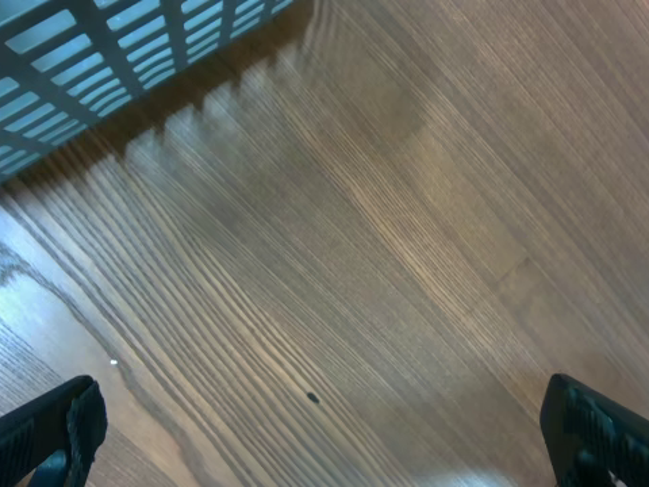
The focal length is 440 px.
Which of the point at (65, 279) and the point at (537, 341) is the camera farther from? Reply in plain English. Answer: From the camera's viewpoint, the farther of the point at (65, 279) and the point at (537, 341) is the point at (537, 341).
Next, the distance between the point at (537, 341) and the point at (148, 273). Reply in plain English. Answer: The point at (537, 341) and the point at (148, 273) sit about 36.8 cm from each other.
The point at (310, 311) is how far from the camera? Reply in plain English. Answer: The estimated depth of the point at (310, 311) from the camera is 38.4 cm.
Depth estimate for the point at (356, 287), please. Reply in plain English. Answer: The camera sees the point at (356, 287) at a depth of 39.2 cm.
